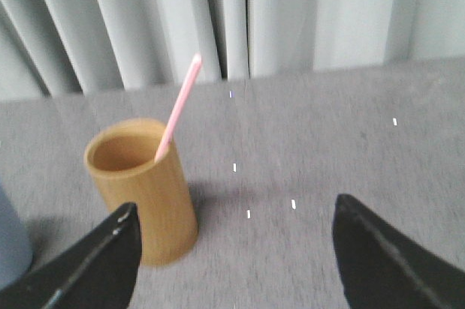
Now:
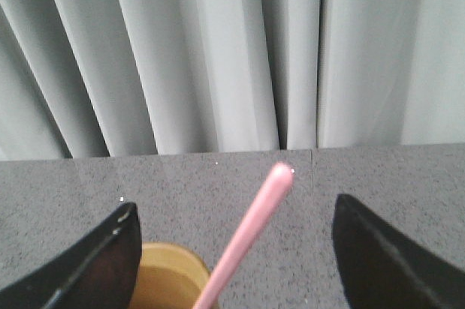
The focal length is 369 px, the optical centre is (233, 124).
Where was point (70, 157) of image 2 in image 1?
[49, 96]
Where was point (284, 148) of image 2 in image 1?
[225, 77]
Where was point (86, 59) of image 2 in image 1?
[58, 10]
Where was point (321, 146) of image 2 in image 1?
[252, 77]
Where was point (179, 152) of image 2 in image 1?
[142, 85]
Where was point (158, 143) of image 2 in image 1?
[123, 79]
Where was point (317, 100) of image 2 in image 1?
[247, 38]
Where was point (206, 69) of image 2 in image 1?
[159, 16]
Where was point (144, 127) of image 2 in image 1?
[111, 67]
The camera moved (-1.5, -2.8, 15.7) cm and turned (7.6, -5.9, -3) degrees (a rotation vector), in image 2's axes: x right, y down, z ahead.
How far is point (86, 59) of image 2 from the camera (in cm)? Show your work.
Same point in image 1: (58, 10)
Lens distortion: small
With the camera's turn undone = (58, 10) rotated by (-7.6, 5.9, 3) degrees = (112, 58)
Parallax in x = 112 - 86 = 26 px
Pixels from centre = 112 - 233 = -121 px
Depth = (focal length * move right - pixels from centre * move ahead) / parallax = (369 * (-1.5) - (-121) * 15.7) / 26 = (-553.5 - (-1899.7)) / 26 = 1346.2 / 26 = 51.8 cm
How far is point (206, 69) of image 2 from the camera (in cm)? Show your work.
Same point in image 1: (159, 16)
Lens distortion: small
With the camera's turn undone = (159, 16) rotated by (-7.6, 5.9, 3) degrees = (204, 66)
Parallax in y = 66 - 69 = -3 px, too small to triangulate
Depth by eye ≈ 51.5 cm
